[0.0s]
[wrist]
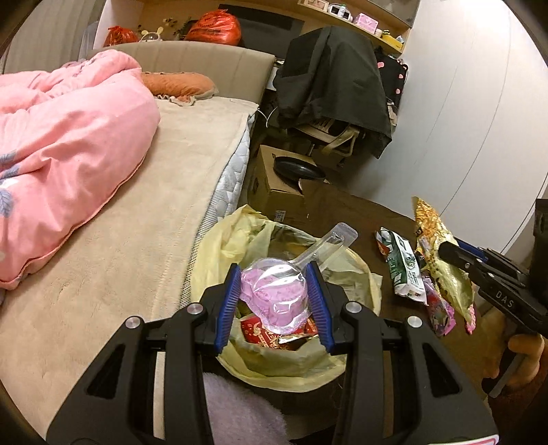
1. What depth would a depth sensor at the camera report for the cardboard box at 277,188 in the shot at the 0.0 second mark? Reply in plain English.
It's roughly 812 millimeters from the lens.
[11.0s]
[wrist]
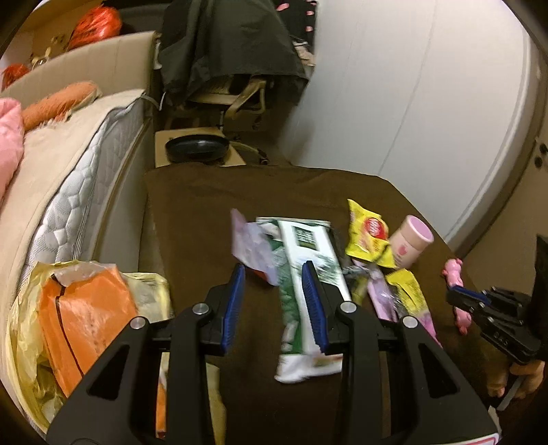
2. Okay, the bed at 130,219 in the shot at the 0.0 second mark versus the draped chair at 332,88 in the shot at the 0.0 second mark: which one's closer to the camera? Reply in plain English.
The bed, it seems.
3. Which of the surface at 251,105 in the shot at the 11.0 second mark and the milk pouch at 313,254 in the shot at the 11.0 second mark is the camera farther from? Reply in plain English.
The surface at 251,105 in the shot at the 11.0 second mark.
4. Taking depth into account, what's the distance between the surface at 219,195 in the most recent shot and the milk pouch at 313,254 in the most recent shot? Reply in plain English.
roughly 145 millimeters
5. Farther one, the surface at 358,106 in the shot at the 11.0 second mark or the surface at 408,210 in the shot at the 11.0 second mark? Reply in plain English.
Probably the surface at 358,106 in the shot at the 11.0 second mark.
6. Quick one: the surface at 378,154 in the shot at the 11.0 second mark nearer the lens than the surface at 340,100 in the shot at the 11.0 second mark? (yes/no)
yes
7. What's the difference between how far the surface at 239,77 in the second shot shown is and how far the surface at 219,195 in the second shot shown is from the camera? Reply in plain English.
The surface at 239,77 in the second shot shown is 544 millimeters farther back.
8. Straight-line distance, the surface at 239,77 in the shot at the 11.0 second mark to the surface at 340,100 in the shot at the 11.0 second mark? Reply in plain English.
Best guess: 509 millimeters.
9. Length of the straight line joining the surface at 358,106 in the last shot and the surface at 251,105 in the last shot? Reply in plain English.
Roughly 521 millimeters in a straight line.
